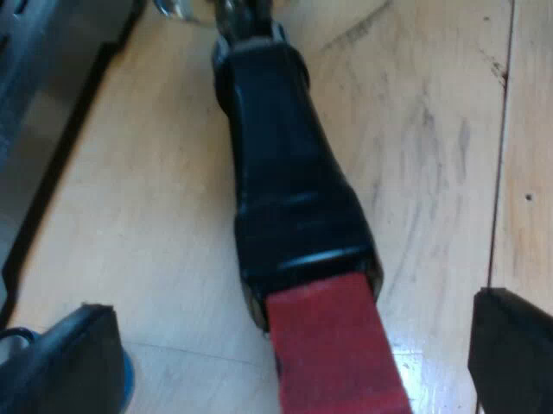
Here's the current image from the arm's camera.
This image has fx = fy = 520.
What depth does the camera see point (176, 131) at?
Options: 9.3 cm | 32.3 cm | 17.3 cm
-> 32.3 cm
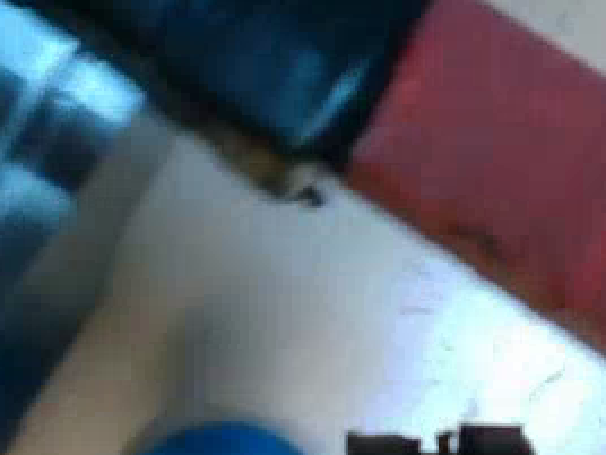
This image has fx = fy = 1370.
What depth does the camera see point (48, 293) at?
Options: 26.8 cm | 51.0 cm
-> 26.8 cm
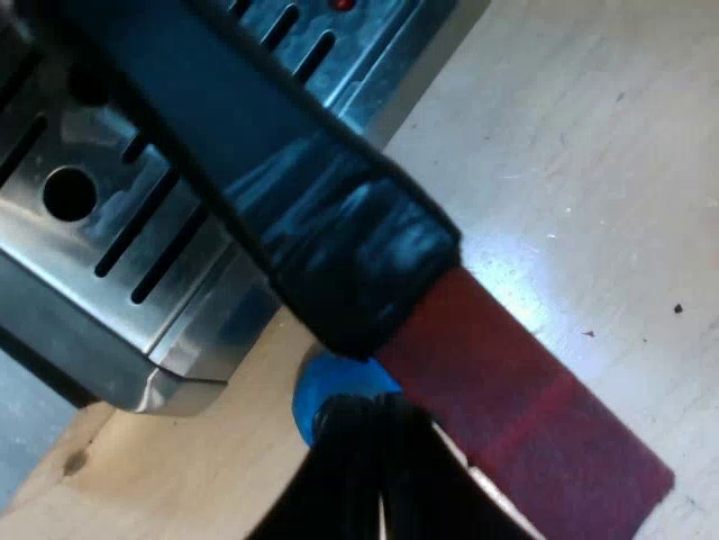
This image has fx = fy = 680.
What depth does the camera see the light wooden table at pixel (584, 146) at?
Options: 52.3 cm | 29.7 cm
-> 29.7 cm
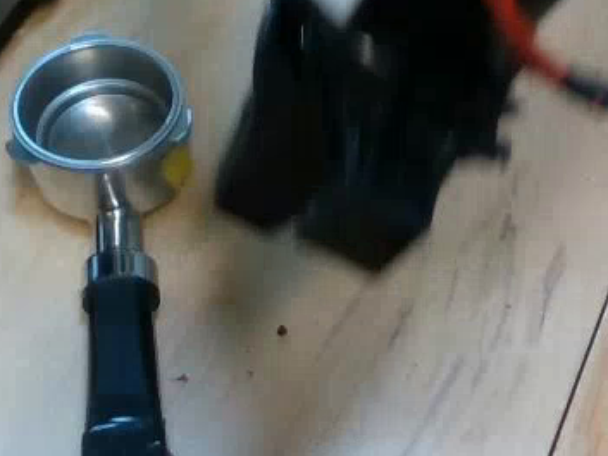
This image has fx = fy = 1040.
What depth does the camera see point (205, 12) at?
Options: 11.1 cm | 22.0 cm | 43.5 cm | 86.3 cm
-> 43.5 cm
